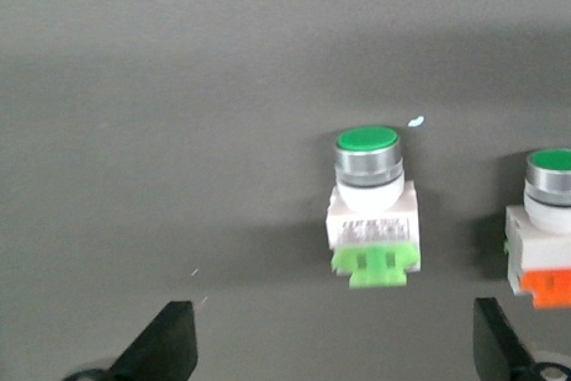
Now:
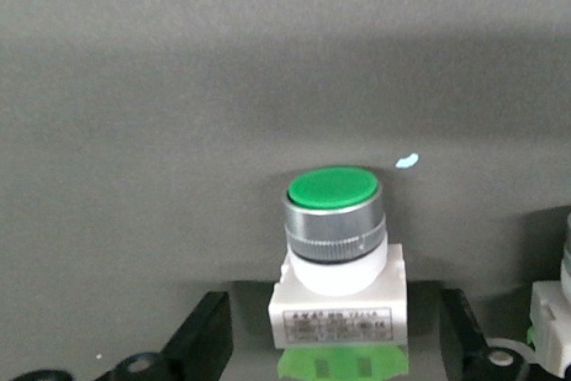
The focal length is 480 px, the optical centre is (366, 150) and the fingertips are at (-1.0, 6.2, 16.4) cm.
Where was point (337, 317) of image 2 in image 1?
[372, 224]
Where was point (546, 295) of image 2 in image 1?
[515, 213]
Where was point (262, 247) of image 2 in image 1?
[313, 186]
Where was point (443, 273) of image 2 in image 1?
[442, 201]
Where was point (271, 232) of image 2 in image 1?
[320, 176]
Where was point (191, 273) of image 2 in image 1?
[262, 207]
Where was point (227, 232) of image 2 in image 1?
[289, 176]
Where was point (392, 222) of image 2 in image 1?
[407, 164]
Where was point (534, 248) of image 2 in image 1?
[505, 181]
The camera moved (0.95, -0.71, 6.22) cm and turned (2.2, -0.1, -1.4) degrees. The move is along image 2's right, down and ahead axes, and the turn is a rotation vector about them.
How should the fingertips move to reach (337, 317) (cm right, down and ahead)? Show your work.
Same point in image 1: (372, 224)
Lens distortion: small
With the camera's turn undone = (372, 224) rotated by (-2.2, 0.1, 1.4) degrees = (371, 243)
Shift in y = 243 - 317 = -74 px
Pixels from centre = 243 - 150 = 93 px
Depth = (focal length · move down - pixels from centre · move ahead) / shift = (480 · (-0.71) - 93 · 6.22) / (-74) = (-340.8 - 578.46) / (-74) = -919.26 / (-74) = 12.4 cm
Right of the camera = (x - centre x) · depth / focal length = (337 - 366) · 12.4 / 480 = -0.7 cm
Down from the camera = (y - centre y) · depth / focal length = (317 - 150) · 12.4 / 480 = 4.3 cm
From the fingertips = (right, down, depth) - fingertips = (-0.7, 4.3, 12.4) - (-1.0, 6.2, 16.4) = (0.3, -1.9, -4.0) cm
Between the fingers? no
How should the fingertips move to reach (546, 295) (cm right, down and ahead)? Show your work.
Same point in image 1: (515, 213)
Lens distortion: small
With the camera's turn undone = (515, 213) rotated by (-2.2, 0.1, 1.4) degrees = (515, 236)
Shift in y = 236 - 295 = -59 px
Pixels from centre = 236 - 150 = 86 px
Depth = (focal length · move down - pixels from centre · move ahead) / shift = (480 · (-0.71) - 86 · 6.22) / (-59) = (-340.8 - 534.92) / (-59) = -875.72 / (-59) = 14.8 cm
Right of the camera = (x - centre x) · depth / focal length = (546 - 366) · 14.8 / 480 = 5.5 cm
Down from the camera = (y - centre y) · depth / focal length = (295 - 150) · 14.8 / 480 = 4.5 cm
From the fingertips = (right, down, depth) - fingertips = (5.5, 4.5, 14.8) - (-1.0, 6.2, 16.4) = (6.5, -1.7, -1.6) cm
Between the fingers? no
